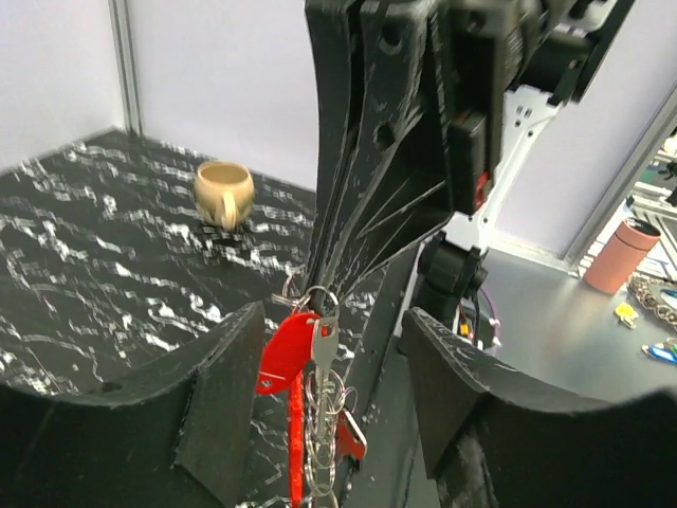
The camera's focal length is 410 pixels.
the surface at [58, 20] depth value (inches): 29.1
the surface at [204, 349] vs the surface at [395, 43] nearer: surface at [204, 349]
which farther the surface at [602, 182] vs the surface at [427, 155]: surface at [602, 182]
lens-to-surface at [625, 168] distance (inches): 27.9
